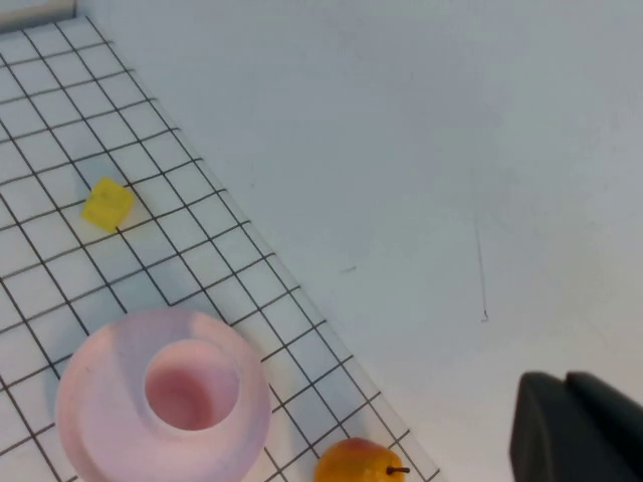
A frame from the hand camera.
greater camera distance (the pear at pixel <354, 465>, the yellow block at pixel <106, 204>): The yellow block.
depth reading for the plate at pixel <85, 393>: 53.8 cm.
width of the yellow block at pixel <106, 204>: 4.2 cm.
